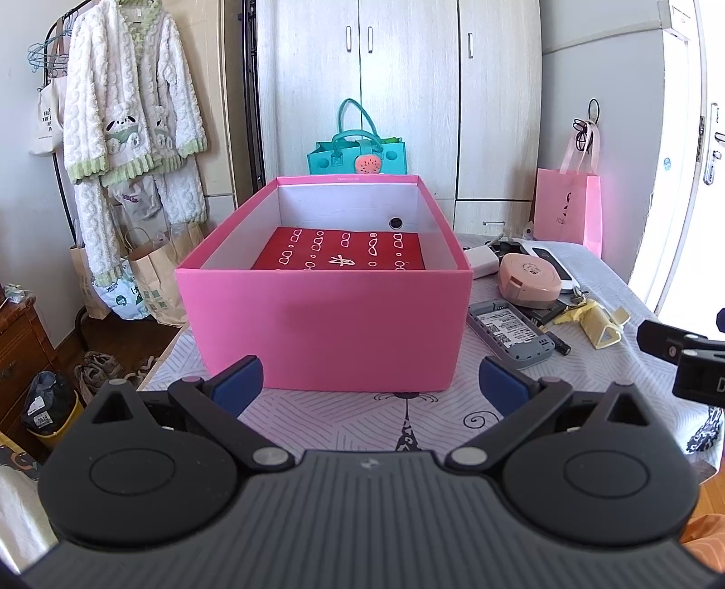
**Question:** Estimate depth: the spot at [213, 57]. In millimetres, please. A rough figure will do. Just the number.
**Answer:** 1017

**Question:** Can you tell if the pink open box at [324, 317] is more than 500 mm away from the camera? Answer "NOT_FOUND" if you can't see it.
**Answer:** nope

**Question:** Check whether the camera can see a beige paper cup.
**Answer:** nope

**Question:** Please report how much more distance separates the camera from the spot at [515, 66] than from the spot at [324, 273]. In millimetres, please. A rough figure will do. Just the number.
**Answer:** 817

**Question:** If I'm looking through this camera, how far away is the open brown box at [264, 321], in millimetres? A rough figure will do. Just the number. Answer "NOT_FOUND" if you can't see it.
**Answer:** NOT_FOUND

